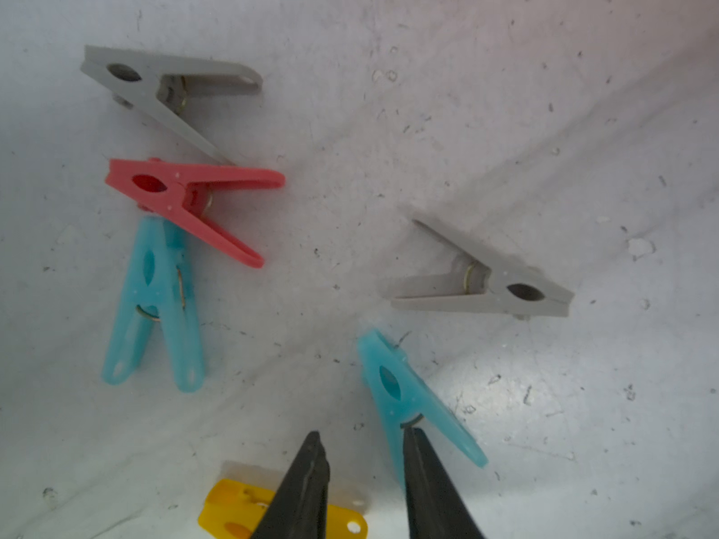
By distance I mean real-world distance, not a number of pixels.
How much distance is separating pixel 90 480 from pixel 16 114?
124 mm

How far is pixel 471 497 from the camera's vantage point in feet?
0.352

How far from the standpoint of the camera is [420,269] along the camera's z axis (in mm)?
102

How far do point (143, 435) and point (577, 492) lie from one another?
0.508ft

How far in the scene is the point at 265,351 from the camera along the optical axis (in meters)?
0.105

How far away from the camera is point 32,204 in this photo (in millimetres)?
103

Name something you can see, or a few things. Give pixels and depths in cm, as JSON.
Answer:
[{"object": "yellow clothespin", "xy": [228, 504], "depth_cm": 9.9}]

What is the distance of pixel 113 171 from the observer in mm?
91

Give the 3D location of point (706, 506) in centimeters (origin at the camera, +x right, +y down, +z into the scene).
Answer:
(12.0, 7.7, 10.7)

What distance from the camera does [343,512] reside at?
105 millimetres

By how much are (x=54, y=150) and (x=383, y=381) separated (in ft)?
0.443

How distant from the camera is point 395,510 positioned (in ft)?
0.208

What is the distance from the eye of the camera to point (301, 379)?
0.105 metres

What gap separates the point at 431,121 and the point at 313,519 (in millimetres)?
112

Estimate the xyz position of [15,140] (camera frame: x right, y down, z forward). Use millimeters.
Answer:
(-119, -42, 102)
